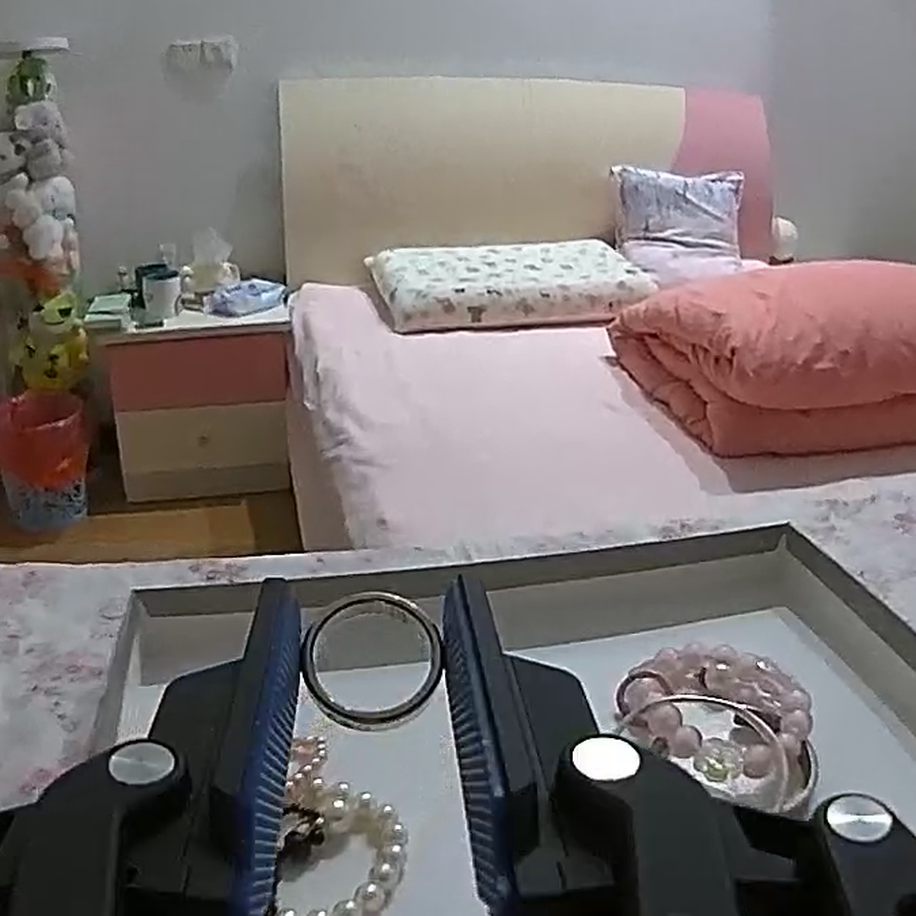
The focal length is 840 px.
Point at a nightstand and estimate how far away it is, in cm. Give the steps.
Pixel: (197, 388)
Endpoints: (188, 312), (205, 496)
Size in the image = sqrt((205 - 188)**2 + (496 - 312)**2) = 185 px
True size ~ 46.8 cm
Distance = focal length * true size / size in the image = 840 * 46.8 / 185 = 212.5 cm
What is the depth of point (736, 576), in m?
0.387
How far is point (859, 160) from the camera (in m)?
2.468
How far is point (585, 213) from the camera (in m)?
2.299
